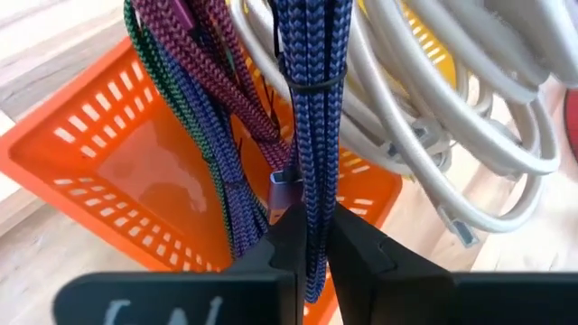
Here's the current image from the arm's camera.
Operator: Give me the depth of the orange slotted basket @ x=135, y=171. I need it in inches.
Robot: 6.4 inches
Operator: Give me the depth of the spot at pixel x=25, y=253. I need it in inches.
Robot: 5.6 inches
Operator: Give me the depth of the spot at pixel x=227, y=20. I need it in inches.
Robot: 3.6 inches
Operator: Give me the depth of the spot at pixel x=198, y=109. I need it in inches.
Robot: 4.0 inches
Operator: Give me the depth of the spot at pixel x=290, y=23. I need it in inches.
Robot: 2.4 inches
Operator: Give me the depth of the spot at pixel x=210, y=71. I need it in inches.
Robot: 3.7 inches
